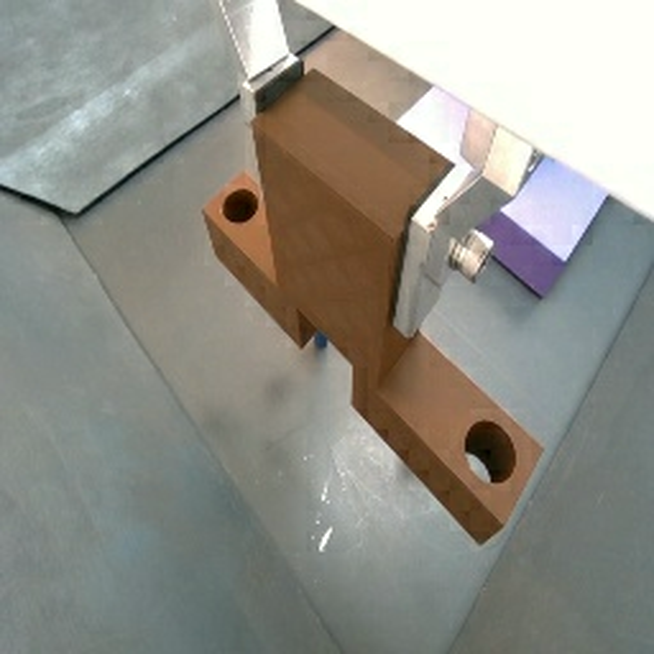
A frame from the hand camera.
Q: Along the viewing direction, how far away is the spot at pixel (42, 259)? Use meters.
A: I'd say 0.429 m.
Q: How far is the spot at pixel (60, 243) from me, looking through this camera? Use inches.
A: Approximately 18.3 in.
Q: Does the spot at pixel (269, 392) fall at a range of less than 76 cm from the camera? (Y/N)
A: Y
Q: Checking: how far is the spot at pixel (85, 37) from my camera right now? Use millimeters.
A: Close to 492 mm.
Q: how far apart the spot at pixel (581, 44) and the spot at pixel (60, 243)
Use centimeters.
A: The distance is about 53.6 cm.
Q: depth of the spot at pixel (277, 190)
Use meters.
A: 0.137 m, roughly.
